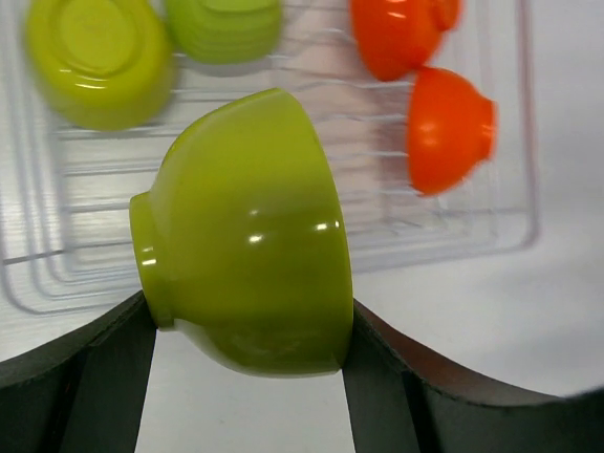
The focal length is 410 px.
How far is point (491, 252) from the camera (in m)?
0.47
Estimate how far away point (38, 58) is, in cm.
27.2
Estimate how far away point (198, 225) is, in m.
0.12
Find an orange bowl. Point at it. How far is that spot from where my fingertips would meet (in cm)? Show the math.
Where the fingertips would meet: at (250, 303), depth ≈ 14.9 cm
Orange bowl: at (451, 120), depth ≈ 31.5 cm
Ahead = object depth - fingertip depth = 31.5 - 14.9 = 16.6 cm
Right of the fingertips ≈ 14.9 cm
Down from the fingertips ≈ -12.2 cm
Straight-line distance = √(ahead² + right² + down²) = √(16.6² + 14.9² + (-12.2)²) = 25.4 cm
